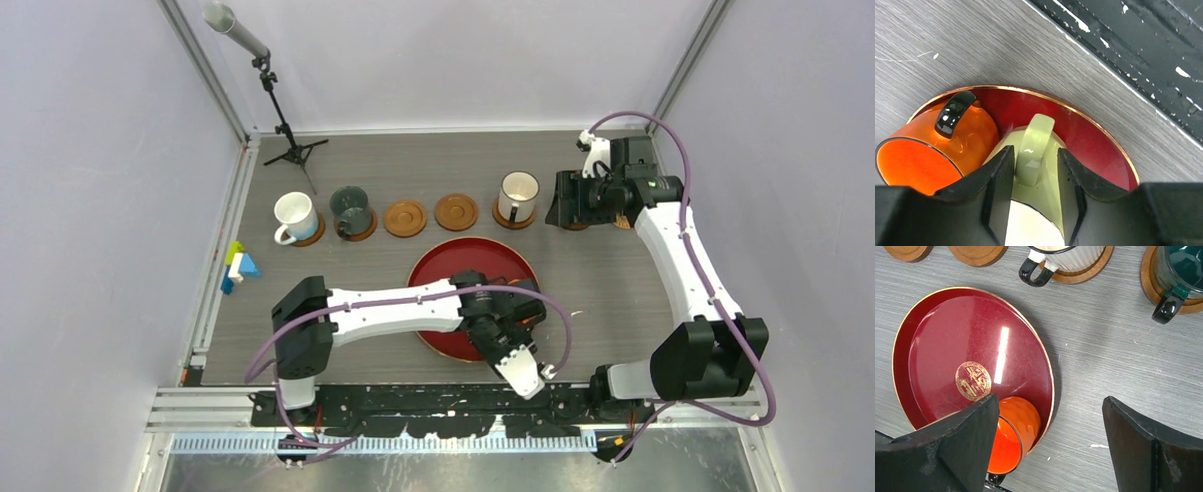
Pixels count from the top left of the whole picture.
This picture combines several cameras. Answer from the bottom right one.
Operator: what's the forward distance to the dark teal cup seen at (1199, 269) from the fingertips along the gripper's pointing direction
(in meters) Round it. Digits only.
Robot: 0.18
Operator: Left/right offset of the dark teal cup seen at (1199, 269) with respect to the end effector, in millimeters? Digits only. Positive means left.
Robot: -174
